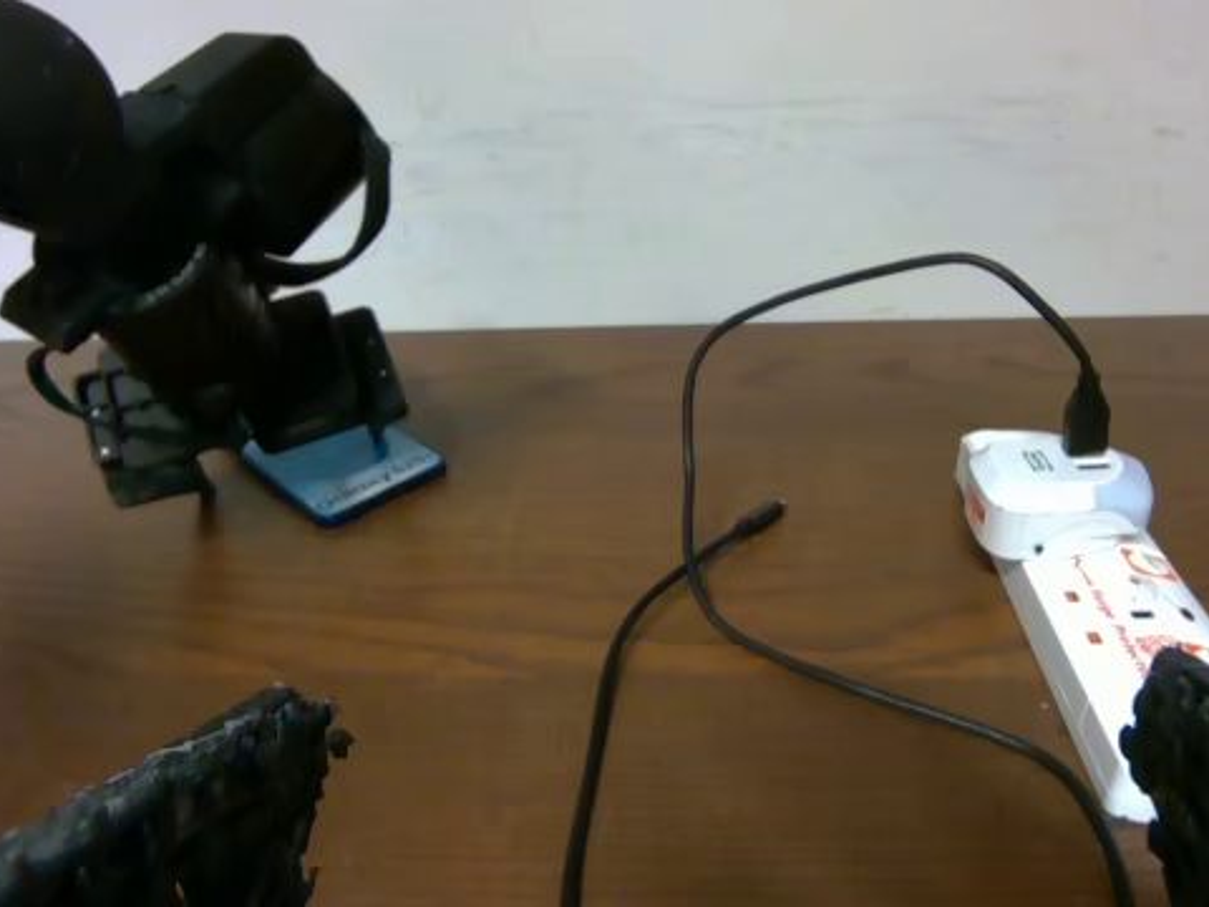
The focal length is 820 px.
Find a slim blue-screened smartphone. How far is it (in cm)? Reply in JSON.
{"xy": [336, 474], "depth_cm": 43.2}
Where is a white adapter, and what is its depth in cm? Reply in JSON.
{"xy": [1056, 507], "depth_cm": 32.6}
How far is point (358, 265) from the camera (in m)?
0.60
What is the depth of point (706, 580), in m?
0.37
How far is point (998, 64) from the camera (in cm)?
51.5
